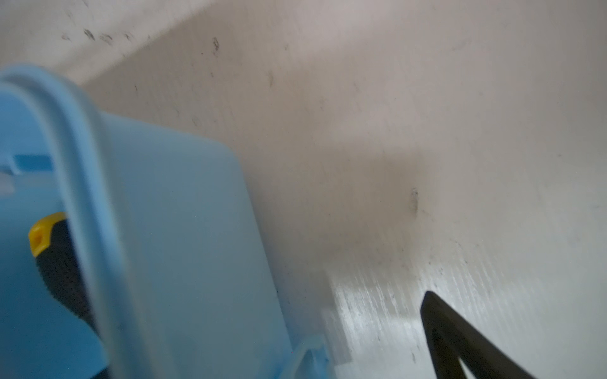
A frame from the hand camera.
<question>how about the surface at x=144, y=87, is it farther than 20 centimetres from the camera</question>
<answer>No.</answer>
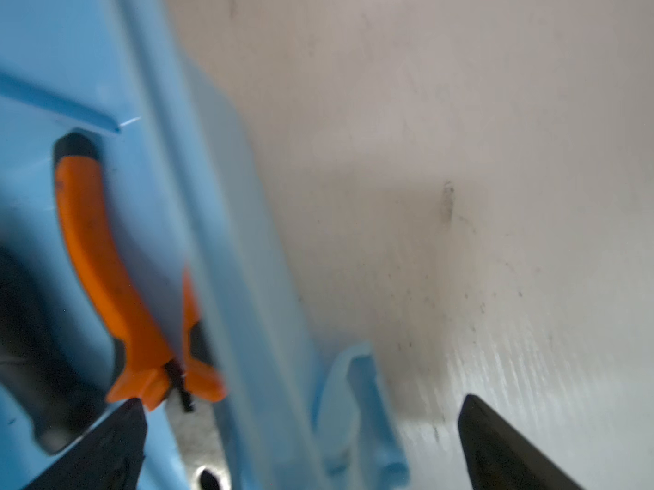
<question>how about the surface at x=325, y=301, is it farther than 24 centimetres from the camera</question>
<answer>No.</answer>
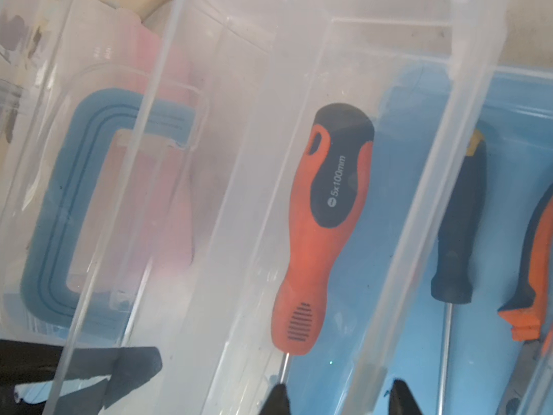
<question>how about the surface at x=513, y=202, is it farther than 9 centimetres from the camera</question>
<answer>Yes.</answer>
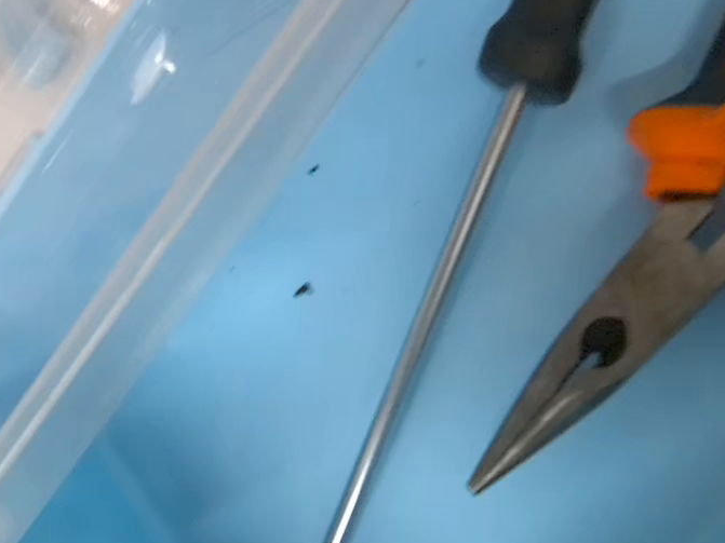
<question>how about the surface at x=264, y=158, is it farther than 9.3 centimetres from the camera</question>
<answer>Yes.</answer>
